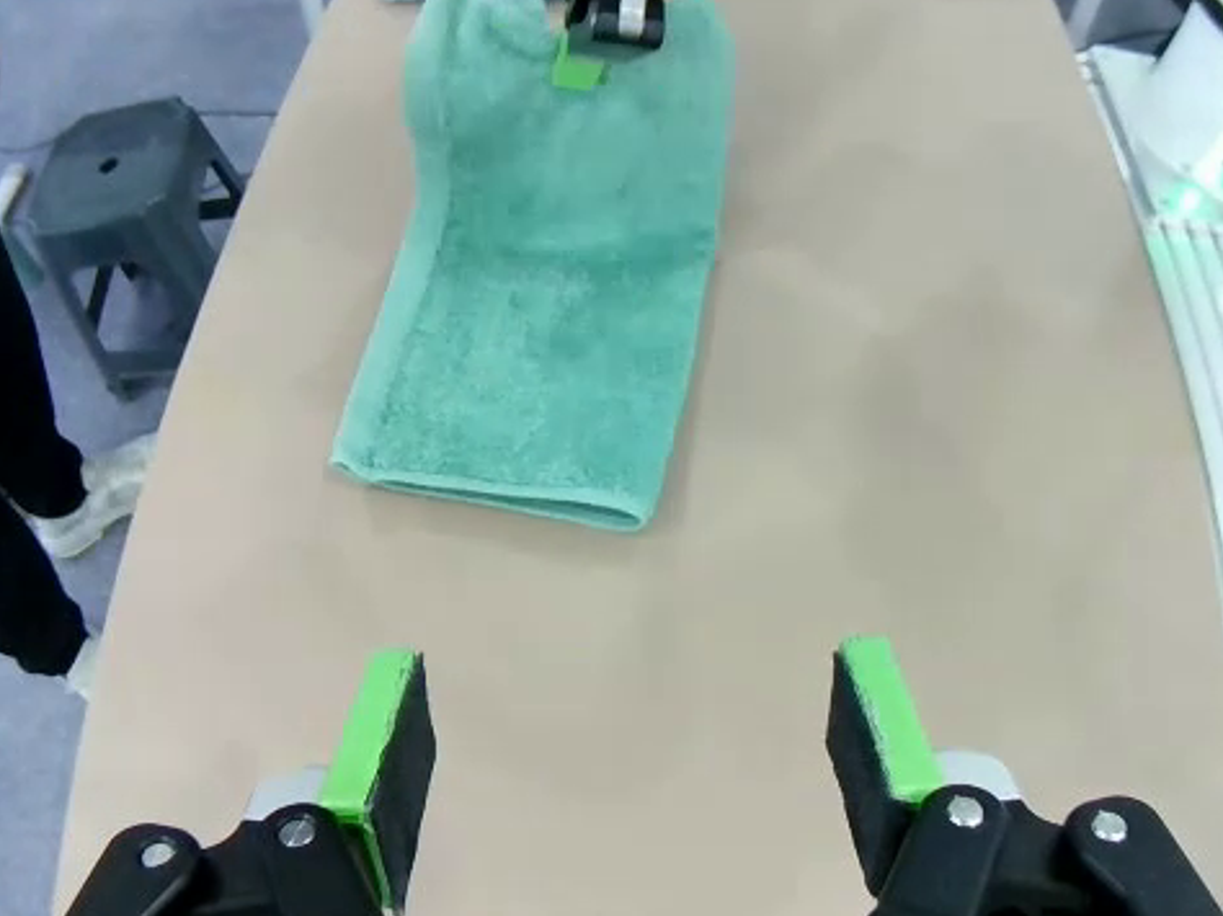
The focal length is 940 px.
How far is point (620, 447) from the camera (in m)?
0.48
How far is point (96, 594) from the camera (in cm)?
135.6
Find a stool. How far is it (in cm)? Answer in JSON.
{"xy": [119, 202], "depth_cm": 120.5}
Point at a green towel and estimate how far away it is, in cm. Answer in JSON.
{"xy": [532, 344], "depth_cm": 50.8}
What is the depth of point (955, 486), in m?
0.47
